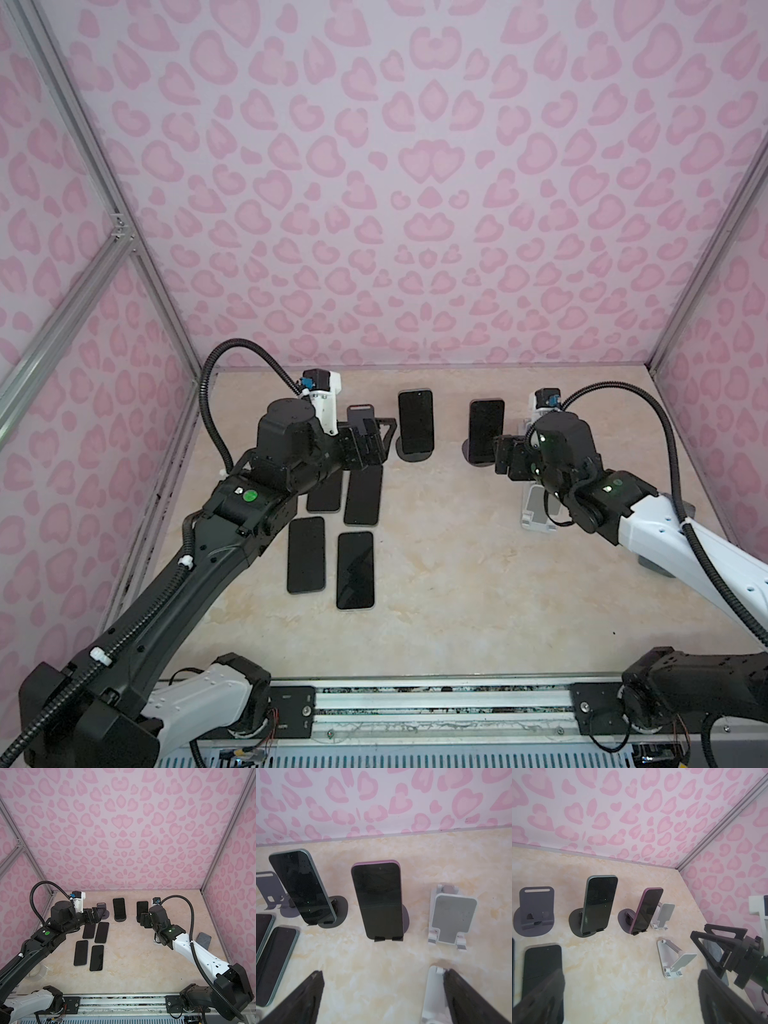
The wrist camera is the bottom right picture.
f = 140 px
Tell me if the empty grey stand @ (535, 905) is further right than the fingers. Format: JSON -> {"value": false}
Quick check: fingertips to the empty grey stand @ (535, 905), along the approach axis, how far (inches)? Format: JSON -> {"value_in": 7.6}
